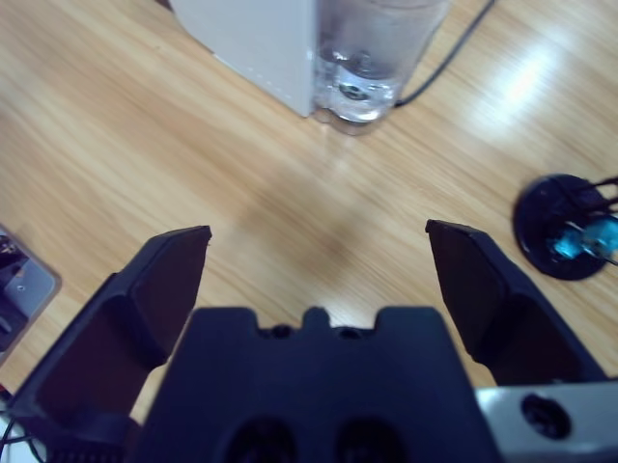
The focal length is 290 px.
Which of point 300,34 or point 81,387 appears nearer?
point 81,387

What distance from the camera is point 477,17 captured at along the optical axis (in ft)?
1.067

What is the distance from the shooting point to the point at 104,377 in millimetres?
69

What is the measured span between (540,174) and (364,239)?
0.202m

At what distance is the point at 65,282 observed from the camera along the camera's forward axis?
26.7 cm

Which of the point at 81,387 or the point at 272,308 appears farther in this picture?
the point at 272,308

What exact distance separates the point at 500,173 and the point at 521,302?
28.2 centimetres

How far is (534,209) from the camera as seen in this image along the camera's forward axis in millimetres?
284

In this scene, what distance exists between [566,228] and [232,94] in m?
0.351

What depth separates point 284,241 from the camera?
11.04 inches

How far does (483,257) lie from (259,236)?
0.731 feet

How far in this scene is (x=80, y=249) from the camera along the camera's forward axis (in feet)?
0.892

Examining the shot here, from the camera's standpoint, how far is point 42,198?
10.96 inches

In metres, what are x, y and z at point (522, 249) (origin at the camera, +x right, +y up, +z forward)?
(0.203, -0.005, 0.282)

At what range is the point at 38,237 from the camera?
272 mm

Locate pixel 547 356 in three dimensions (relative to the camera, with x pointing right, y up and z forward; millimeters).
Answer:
(53, -26, 65)

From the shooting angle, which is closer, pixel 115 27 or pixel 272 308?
pixel 272 308

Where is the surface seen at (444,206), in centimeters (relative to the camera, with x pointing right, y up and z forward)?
(13.0, 3.8, 29.2)

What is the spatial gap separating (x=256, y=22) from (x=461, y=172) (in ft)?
0.763

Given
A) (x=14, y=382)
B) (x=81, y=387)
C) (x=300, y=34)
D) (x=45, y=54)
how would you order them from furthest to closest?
(x=45, y=54) → (x=14, y=382) → (x=300, y=34) → (x=81, y=387)

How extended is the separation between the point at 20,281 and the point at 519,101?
1.758 ft

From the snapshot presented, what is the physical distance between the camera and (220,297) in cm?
27.0

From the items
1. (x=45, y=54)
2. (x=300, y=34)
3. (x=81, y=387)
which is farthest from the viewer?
(x=45, y=54)
